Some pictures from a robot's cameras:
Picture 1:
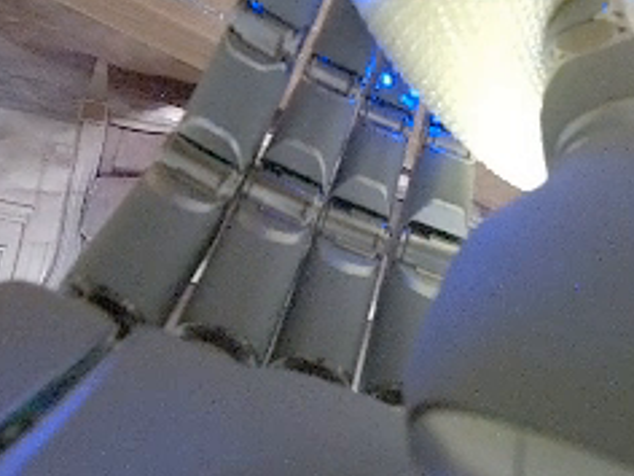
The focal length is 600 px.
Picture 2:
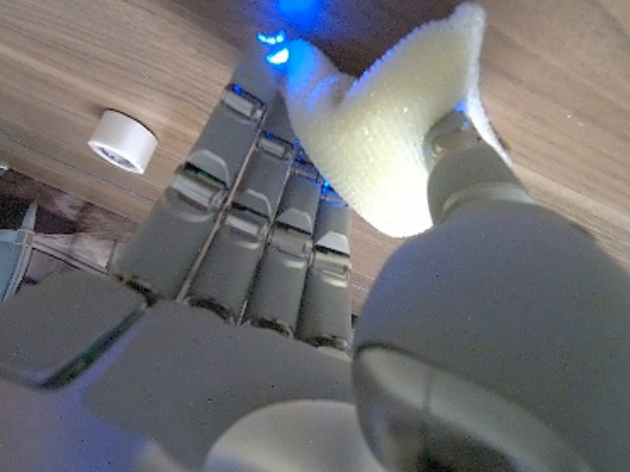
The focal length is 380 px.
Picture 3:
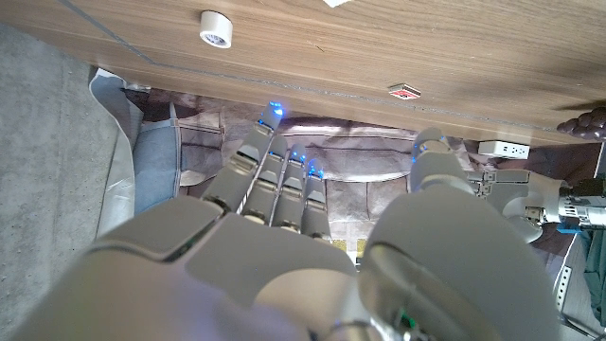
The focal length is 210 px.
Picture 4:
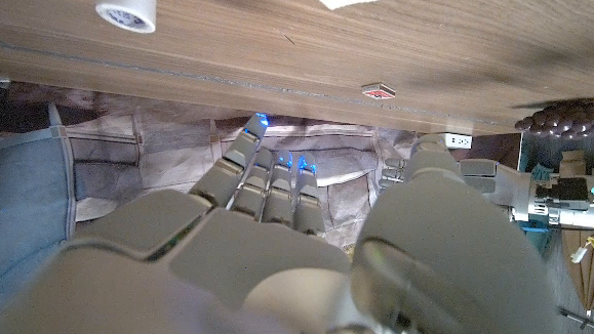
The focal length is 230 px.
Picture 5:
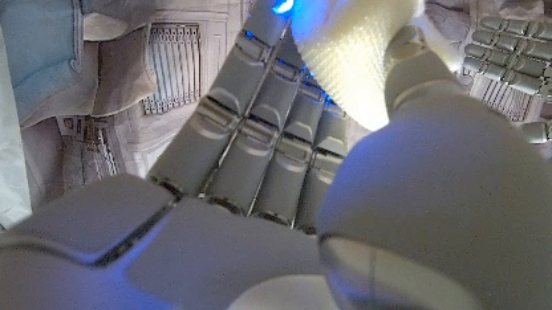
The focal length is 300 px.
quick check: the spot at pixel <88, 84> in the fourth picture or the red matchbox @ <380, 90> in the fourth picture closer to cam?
The red matchbox @ <380, 90> in the fourth picture
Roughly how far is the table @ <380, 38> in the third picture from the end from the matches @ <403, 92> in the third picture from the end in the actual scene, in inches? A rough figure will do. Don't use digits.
Seven inches
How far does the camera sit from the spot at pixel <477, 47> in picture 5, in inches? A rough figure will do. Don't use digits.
Fifteen inches
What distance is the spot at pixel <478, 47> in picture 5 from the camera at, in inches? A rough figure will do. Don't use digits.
Fifteen inches
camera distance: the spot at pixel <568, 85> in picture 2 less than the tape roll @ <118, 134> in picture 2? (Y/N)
Y
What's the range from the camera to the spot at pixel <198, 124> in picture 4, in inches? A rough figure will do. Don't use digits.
Twenty-five inches
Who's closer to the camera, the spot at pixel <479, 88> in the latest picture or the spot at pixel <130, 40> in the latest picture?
The spot at pixel <130, 40> in the latest picture
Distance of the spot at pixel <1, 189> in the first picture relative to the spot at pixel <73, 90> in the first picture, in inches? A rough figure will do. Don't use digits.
Five inches
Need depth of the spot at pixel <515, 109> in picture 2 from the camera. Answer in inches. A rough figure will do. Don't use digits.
Five inches
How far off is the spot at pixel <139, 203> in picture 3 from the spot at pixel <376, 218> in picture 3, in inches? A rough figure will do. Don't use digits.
Thirty-four inches
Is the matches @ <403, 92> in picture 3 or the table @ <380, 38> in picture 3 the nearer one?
The table
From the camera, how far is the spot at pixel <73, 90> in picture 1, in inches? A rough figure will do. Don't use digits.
Twenty-six inches
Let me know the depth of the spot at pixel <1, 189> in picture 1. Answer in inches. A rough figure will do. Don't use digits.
Twenty-five inches
